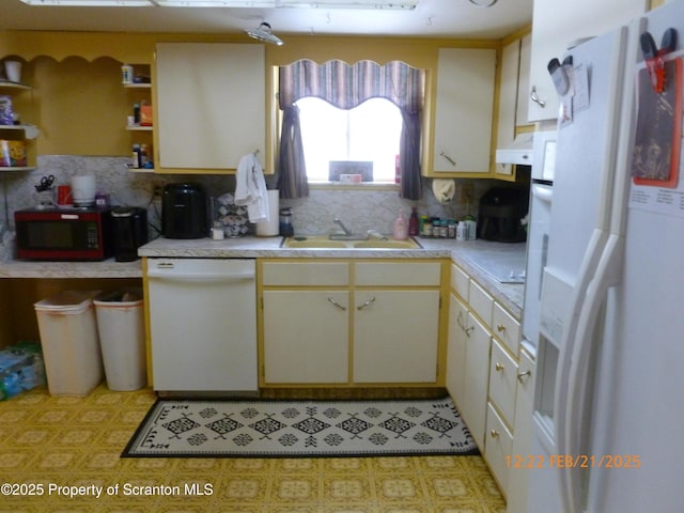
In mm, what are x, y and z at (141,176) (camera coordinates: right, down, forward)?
(-1282, -510, 3633)

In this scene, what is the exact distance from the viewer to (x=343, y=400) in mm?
3314

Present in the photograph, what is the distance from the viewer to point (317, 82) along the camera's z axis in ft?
11.4

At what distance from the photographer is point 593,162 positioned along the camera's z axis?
114 centimetres

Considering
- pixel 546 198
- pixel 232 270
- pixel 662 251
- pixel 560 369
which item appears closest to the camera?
pixel 662 251

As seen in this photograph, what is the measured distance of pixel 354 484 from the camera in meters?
2.51

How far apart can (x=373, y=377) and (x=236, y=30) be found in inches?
82.6

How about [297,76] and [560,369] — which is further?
[297,76]

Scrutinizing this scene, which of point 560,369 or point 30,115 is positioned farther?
point 30,115

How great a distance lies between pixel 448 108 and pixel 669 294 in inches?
104

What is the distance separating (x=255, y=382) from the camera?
325cm

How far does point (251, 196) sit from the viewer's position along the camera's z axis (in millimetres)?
3232

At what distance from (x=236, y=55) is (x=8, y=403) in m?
2.36

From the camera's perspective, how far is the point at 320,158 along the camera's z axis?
3750 millimetres

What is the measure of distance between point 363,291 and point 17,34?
2.43 m

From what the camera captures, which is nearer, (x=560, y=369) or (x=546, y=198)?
(x=560, y=369)

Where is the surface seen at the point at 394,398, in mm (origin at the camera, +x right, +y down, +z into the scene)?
(313, 838, 3359)

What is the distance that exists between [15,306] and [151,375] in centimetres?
122

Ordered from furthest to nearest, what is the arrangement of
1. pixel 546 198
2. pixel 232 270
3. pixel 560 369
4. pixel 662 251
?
1. pixel 232 270
2. pixel 546 198
3. pixel 560 369
4. pixel 662 251

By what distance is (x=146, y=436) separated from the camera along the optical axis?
288 cm

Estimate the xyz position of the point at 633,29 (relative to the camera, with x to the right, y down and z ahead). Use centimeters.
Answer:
(51, -40, 99)

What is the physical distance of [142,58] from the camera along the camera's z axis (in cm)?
323

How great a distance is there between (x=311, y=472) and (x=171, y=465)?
0.65m
